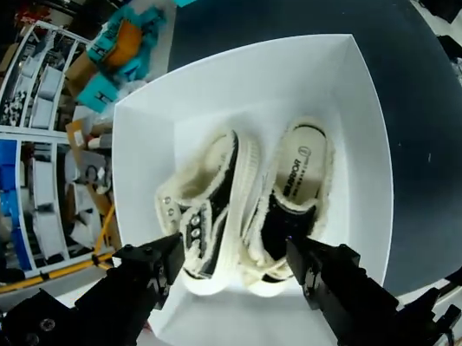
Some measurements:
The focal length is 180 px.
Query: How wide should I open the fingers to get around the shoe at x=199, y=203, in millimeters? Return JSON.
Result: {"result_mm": 123}
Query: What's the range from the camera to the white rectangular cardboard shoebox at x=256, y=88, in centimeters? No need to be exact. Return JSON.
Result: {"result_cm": 23}
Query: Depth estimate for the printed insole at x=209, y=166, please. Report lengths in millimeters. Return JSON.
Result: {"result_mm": 273}
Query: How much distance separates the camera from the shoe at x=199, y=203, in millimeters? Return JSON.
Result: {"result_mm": 193}
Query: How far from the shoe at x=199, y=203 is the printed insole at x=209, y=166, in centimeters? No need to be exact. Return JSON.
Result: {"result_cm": 9}
